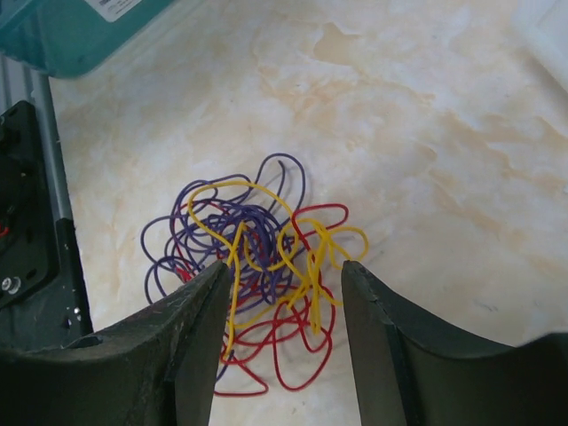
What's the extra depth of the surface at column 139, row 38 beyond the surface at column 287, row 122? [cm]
9.4
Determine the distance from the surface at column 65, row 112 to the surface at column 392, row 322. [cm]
38.2
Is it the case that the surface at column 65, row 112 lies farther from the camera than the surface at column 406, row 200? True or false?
True.
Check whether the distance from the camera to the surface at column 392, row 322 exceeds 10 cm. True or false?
False.
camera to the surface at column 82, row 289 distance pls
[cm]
29.0
